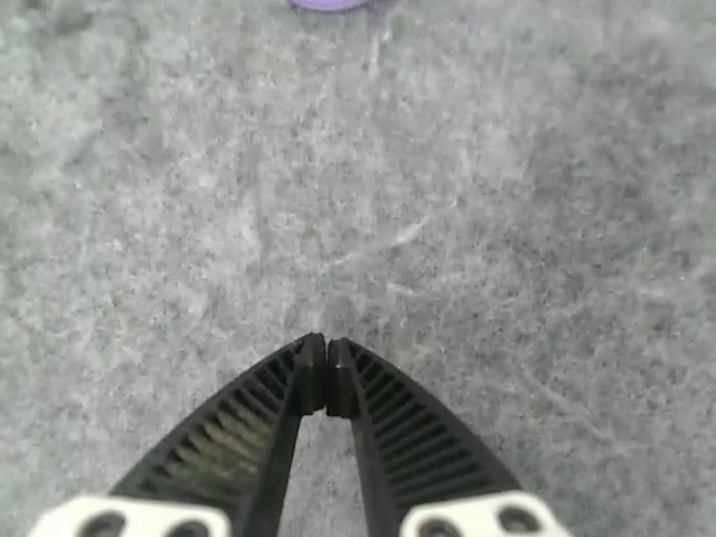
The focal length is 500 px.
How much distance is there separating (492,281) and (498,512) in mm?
74

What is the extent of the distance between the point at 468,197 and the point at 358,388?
0.063 meters

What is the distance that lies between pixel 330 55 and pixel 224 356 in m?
0.089

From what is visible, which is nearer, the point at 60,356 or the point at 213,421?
the point at 213,421

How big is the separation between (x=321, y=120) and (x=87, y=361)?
0.300ft

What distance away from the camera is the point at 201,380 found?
0.444ft

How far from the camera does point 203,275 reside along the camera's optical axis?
0.138 meters

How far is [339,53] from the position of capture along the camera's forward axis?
14.4cm

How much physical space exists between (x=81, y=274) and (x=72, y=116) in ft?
0.146

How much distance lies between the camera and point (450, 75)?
14.4cm

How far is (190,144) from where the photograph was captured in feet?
0.464

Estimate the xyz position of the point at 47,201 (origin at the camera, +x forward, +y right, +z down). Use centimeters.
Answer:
(13.9, -8.8, -1.9)

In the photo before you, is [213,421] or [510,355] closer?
[213,421]

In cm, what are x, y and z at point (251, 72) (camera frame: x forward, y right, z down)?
(14.4, -3.3, -5.6)

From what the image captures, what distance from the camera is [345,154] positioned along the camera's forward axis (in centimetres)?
14.1

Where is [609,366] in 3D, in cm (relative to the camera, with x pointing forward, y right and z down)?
(13.6, 6.4, 2.6)

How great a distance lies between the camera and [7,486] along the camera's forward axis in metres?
0.132

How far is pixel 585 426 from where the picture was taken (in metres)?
0.135

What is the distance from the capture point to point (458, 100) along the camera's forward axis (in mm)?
143

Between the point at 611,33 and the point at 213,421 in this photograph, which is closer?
the point at 213,421
